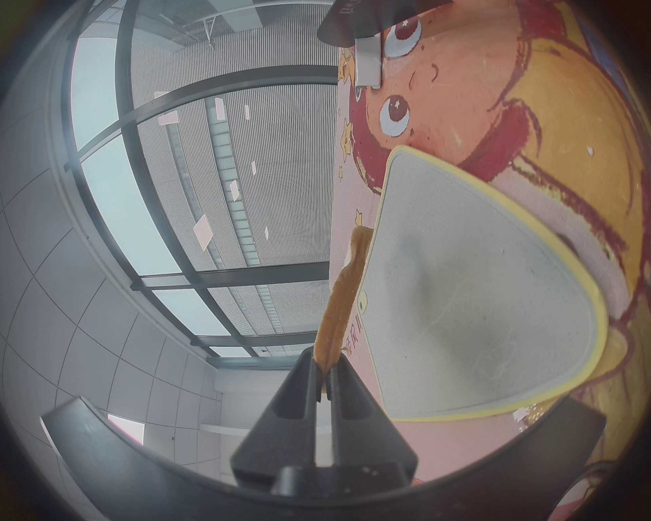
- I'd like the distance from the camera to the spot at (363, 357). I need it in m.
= 0.299
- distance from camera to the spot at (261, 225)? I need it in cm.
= 133.5
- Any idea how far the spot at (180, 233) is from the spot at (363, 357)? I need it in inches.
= 65.4
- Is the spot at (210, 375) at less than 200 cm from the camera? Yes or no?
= no
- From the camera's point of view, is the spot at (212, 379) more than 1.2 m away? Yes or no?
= yes
